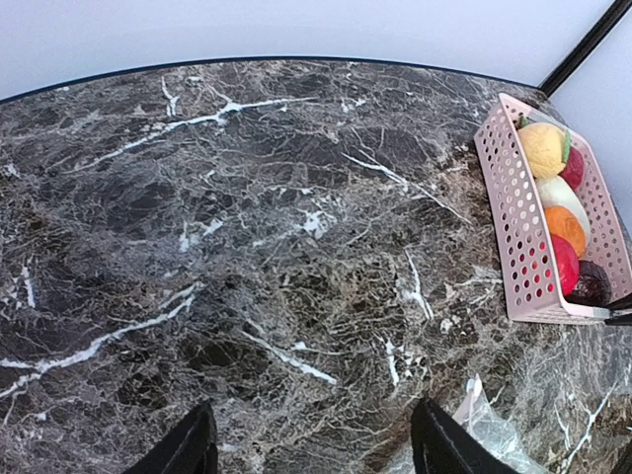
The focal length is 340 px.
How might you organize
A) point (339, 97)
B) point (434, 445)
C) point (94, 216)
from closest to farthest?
point (434, 445)
point (94, 216)
point (339, 97)

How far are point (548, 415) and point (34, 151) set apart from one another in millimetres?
634

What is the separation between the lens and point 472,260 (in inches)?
13.44

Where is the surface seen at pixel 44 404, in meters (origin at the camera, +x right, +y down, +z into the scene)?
(-0.203, 0.128, 0.185)

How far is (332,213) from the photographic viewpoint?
32.0 cm

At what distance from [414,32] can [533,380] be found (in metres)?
0.518

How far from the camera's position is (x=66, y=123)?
28.8 cm

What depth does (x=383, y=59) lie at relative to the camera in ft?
1.622

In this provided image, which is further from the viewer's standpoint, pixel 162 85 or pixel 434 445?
pixel 162 85

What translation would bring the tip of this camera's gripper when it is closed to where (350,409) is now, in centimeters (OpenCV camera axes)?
(3.2, 8.2, 15.4)

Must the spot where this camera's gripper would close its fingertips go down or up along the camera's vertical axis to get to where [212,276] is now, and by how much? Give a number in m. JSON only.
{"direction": "up", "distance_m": 0.023}

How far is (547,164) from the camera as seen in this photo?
0.358 m

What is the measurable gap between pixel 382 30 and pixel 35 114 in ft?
1.593

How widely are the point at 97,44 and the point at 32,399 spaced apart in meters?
0.385

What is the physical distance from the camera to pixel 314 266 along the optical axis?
0.292 meters

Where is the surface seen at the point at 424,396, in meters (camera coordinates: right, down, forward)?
(0.103, 0.139, 0.264)

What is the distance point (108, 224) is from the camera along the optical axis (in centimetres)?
26.0

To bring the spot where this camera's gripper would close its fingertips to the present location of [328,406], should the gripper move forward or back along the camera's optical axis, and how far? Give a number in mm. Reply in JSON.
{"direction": "forward", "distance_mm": 152}

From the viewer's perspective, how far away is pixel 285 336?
10.26 inches

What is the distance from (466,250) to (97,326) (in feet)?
1.196

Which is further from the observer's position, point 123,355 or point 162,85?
point 162,85

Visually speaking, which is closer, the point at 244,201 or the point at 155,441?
the point at 155,441

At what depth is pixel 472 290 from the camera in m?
0.325

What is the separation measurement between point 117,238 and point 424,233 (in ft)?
0.967

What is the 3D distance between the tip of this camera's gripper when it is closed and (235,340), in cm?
16.9

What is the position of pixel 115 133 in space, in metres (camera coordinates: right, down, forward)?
(-0.198, -0.107, 0.298)

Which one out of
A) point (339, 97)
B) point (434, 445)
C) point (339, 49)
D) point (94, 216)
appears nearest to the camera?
point (434, 445)
